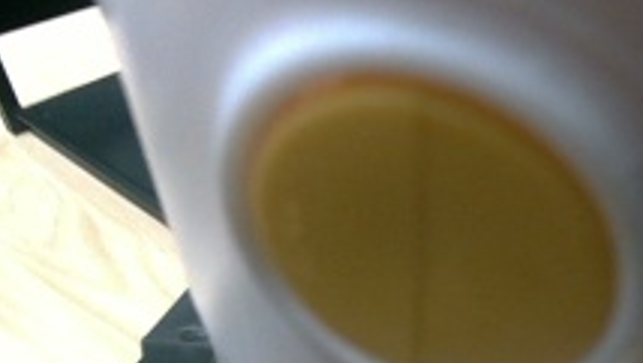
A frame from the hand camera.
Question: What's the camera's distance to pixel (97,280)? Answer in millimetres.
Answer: 335 mm

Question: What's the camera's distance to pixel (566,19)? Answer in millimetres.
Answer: 36 mm

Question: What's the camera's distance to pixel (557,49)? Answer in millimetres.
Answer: 37 mm

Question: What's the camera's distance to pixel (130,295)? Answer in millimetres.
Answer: 326 mm

